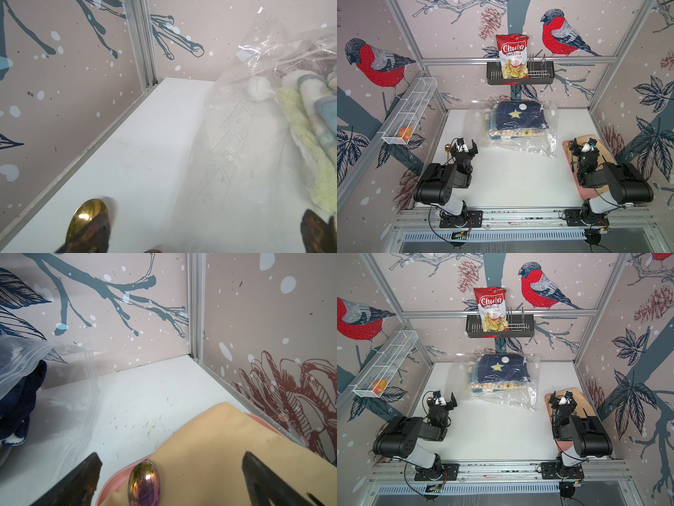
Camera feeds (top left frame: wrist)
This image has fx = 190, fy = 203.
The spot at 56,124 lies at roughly thirty-five centimetres from the camera.
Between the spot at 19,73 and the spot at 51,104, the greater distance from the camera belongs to the spot at 51,104.
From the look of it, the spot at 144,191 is twenty-six centimetres from the camera.
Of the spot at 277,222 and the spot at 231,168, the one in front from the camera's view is the spot at 277,222.
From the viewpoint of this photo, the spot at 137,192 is twenty-six centimetres away.
